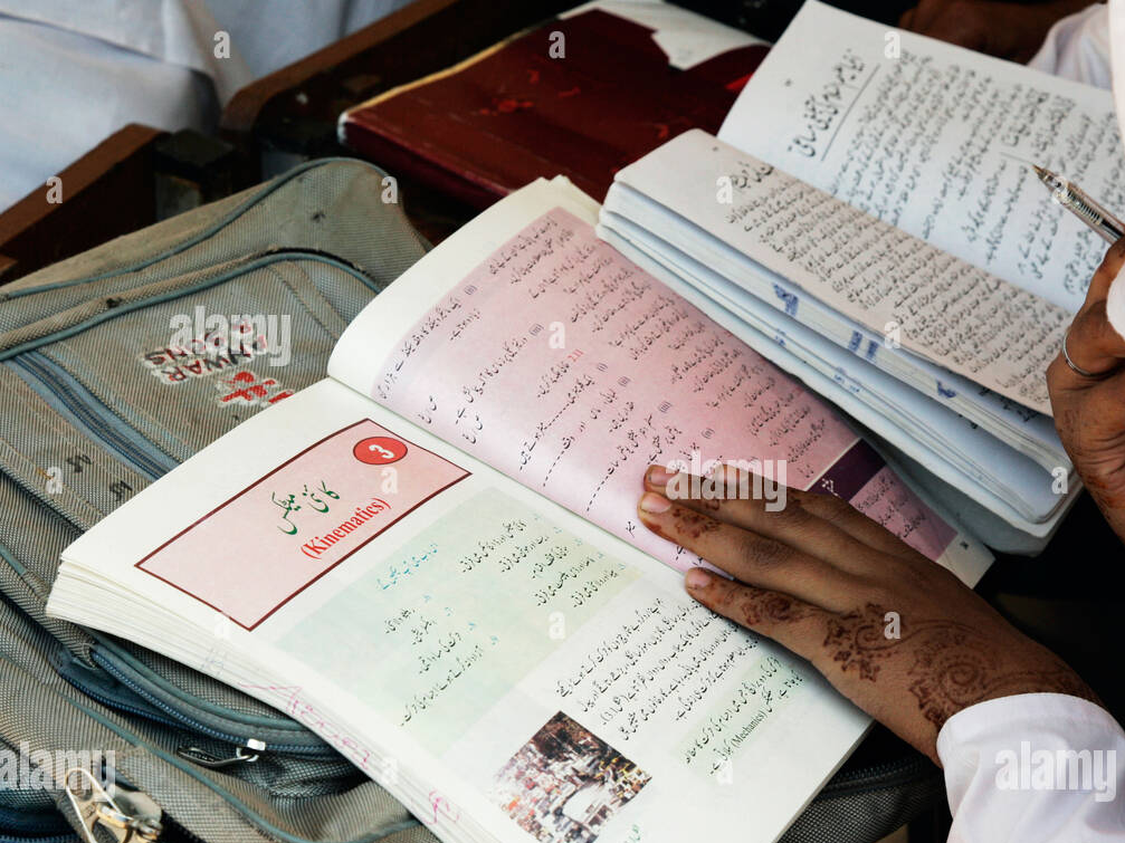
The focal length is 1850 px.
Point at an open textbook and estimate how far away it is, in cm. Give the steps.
Position in the image: (513, 578)
Opposite edges: (295, 396), (797, 811)
Apparent size = sqrt((797 - 295)^2 + (811 - 396)^2) = 651 px
Real size ≈ 23.0 cm
Depth = focal length * real size / apparent size = 1850 * 23.0 / 651 = 65.4 cm
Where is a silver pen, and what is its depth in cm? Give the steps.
Position in the image: (1080, 206)
Opposite edges: (1029, 164), (1119, 237)
Apparent size = sqrt((1119 - 1029)^2 + (237 - 164)^2) = 116 px
Real size ≈ 4.5 cm
Depth = focal length * real size / apparent size = 1850 * 4.5 / 116 = 71.8 cm
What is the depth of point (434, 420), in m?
0.708
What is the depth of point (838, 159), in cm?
85.0
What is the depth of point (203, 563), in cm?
64.0
